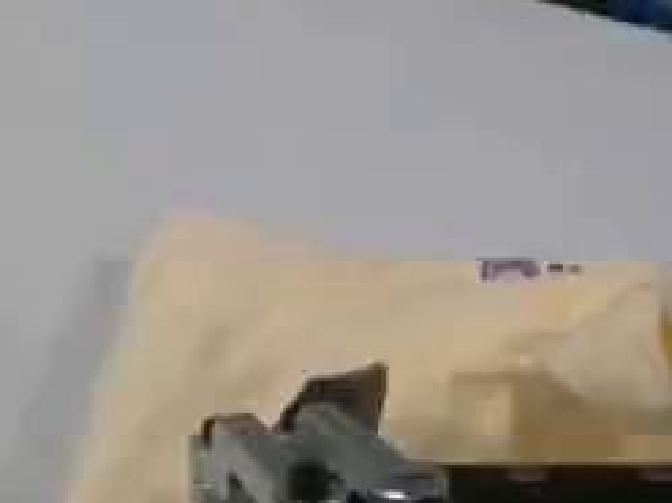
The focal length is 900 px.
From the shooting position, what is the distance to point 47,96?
0.401 meters

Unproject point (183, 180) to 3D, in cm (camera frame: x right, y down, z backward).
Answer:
(-5.8, -2.9, -37.7)

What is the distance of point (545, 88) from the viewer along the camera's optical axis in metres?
0.509

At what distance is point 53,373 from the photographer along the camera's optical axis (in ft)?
0.965

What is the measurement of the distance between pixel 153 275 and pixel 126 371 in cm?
4.3

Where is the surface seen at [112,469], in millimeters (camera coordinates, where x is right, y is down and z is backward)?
(-58, 59, -269)

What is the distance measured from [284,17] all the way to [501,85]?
12.6cm

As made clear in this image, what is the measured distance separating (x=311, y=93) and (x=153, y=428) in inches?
8.40

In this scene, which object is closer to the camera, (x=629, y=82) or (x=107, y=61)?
(x=107, y=61)

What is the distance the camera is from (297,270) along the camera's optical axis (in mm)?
342

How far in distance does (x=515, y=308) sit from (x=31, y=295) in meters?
0.165

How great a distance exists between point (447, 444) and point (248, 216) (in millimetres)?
129

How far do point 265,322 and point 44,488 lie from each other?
84 millimetres

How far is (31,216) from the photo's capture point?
34.4 cm

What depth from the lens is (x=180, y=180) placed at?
37.6 cm

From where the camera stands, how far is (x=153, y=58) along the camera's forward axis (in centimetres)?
44.0

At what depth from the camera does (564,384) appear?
308 mm

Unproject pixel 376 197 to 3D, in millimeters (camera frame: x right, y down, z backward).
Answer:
(19, -24, -395)

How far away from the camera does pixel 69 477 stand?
0.270 metres
